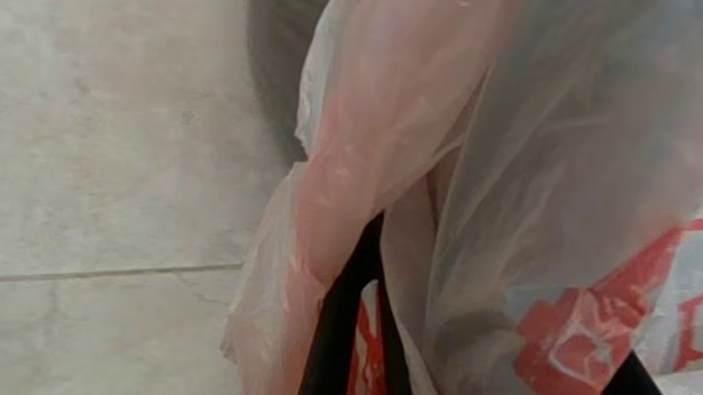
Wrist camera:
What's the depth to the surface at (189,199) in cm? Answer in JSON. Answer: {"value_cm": 39.9}
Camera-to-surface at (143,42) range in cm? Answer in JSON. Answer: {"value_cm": 38.1}
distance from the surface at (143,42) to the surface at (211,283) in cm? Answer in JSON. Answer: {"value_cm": 13.3}
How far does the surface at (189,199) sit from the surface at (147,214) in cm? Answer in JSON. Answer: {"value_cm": 2.3}
